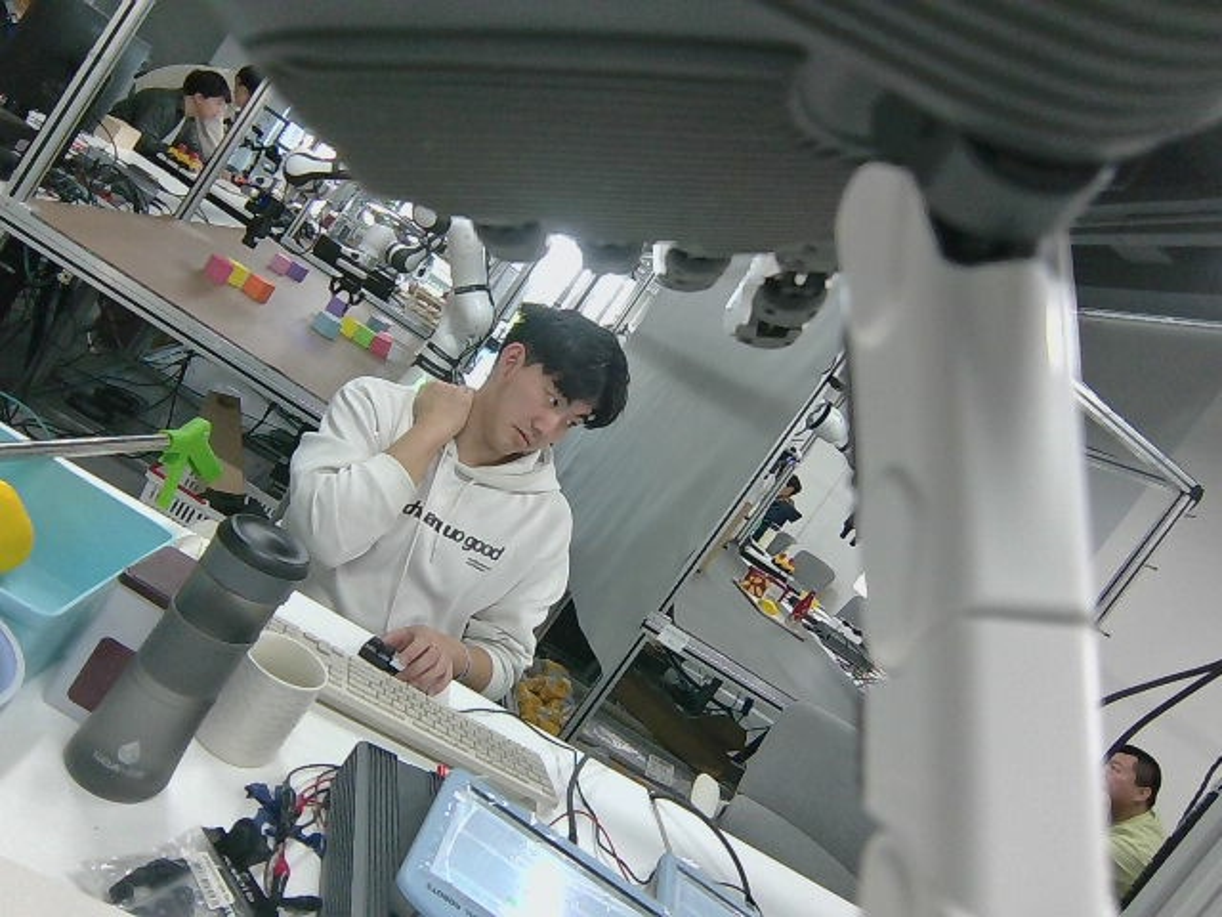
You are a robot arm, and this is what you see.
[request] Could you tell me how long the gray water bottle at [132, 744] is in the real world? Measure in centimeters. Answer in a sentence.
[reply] I'd put the gray water bottle at [132, 744] at 24.2 cm.
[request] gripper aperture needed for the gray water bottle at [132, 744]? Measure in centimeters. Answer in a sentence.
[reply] I'd estimate 6.6 cm.
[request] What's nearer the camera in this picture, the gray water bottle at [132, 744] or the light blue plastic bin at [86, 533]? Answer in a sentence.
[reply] It's the gray water bottle.
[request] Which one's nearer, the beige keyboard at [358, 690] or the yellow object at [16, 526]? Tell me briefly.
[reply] The yellow object, it seems.
